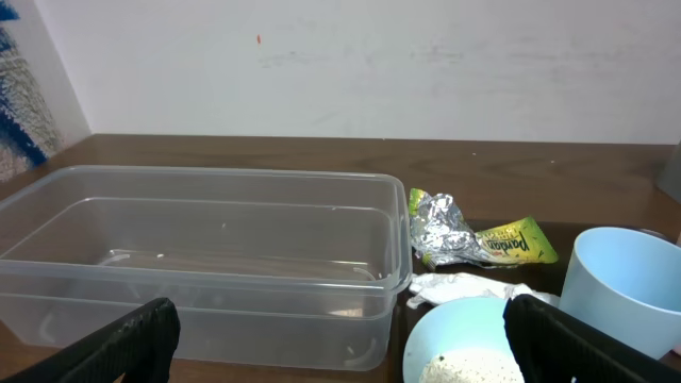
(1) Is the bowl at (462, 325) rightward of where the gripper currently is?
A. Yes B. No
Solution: A
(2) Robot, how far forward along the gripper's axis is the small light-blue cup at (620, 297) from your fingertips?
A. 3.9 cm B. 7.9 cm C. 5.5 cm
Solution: B
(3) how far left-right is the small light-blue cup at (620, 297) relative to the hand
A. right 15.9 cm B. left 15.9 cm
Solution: A
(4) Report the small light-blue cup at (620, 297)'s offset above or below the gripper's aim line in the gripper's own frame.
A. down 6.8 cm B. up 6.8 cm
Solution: A
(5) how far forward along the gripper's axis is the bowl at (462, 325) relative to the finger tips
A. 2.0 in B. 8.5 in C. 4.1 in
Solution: C
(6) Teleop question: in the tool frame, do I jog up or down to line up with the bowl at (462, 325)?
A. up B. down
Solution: B
